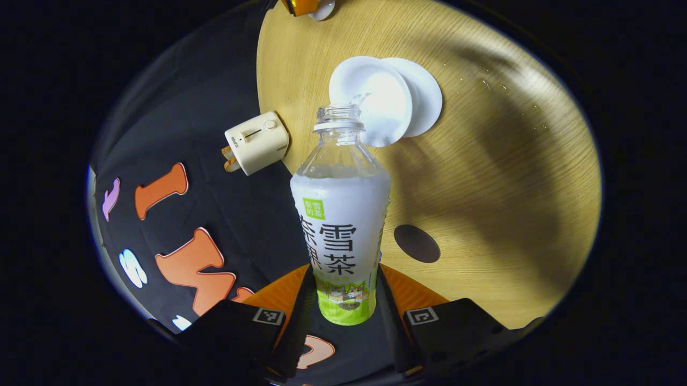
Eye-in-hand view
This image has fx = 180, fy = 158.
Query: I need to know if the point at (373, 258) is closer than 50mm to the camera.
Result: no
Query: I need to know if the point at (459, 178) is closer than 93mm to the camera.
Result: no
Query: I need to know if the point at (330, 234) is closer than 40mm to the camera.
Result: no
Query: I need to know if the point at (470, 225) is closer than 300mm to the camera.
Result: yes
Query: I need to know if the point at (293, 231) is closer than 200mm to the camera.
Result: no
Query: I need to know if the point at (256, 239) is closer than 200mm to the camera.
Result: no
